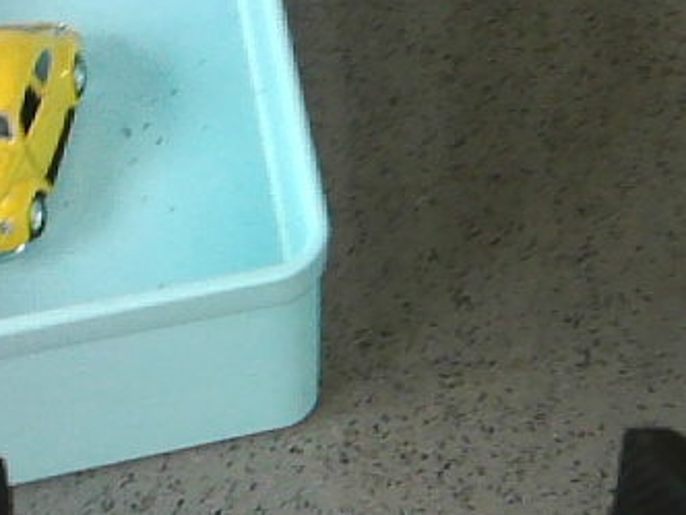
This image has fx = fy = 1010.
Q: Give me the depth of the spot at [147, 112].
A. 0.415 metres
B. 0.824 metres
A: A
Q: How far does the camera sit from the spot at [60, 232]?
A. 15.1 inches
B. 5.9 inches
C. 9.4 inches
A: A
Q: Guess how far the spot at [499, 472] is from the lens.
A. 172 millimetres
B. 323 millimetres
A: B
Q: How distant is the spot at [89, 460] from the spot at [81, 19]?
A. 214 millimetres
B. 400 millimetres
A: A
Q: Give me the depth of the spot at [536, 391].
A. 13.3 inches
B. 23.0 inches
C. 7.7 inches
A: A
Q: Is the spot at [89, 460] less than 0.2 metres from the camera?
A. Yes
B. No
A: B
